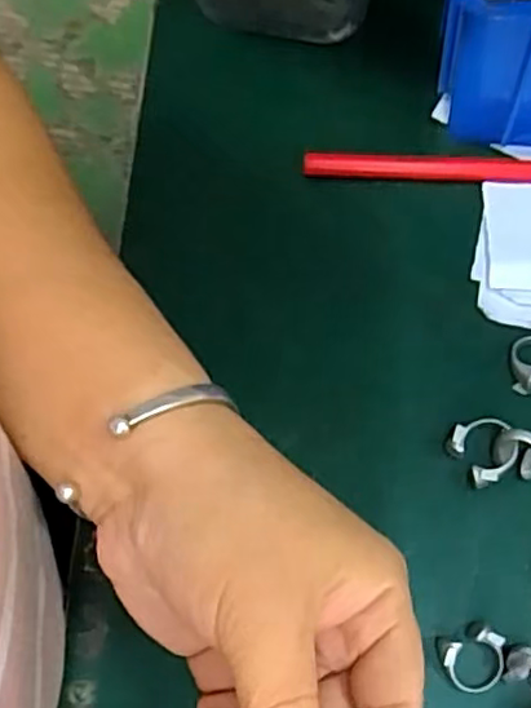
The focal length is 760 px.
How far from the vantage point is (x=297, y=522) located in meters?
0.195

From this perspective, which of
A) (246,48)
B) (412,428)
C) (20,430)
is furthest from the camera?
(246,48)

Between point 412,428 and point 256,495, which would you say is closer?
point 256,495

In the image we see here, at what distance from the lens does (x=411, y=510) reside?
28.5 cm

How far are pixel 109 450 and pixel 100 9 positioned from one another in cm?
138.6

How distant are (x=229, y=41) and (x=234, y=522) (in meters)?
0.266

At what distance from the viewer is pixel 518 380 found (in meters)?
0.293

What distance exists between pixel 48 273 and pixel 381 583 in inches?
5.17

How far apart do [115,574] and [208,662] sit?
1.54 inches

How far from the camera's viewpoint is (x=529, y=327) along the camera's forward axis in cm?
30.9

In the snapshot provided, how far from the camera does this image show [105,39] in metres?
1.426

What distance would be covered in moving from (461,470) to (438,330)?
0.061m

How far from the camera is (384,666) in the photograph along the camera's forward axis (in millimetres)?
193

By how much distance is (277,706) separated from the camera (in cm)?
17.9

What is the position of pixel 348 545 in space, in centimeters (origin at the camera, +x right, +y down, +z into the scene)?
(2.3, 5.3, 20.1)

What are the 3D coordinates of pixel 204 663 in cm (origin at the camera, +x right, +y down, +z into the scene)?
(-1.9, 9.4, 22.0)

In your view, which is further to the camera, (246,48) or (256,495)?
(246,48)

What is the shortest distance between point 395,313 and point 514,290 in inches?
1.96

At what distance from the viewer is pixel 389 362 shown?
1.030 ft

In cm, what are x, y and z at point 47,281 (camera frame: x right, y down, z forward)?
(-6.1, -1.9, 23.5)

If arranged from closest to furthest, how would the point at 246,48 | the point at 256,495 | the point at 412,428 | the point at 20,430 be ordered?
the point at 256,495
the point at 20,430
the point at 412,428
the point at 246,48

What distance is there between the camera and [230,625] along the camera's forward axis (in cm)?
18.2
